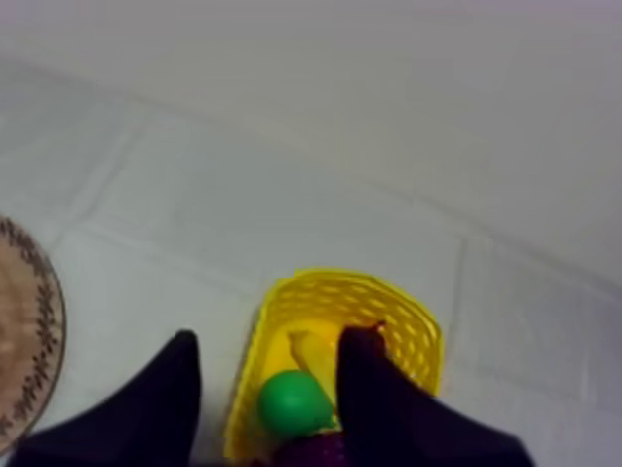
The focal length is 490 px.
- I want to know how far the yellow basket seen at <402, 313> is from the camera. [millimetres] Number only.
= 446
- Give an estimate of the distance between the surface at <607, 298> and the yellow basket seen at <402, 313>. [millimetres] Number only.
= 399
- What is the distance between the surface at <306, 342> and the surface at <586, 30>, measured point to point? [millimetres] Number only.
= 433
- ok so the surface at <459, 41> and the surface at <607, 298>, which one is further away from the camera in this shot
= surface at <607, 298>
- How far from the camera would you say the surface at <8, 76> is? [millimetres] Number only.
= 555
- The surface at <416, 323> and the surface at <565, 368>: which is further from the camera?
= surface at <565, 368>
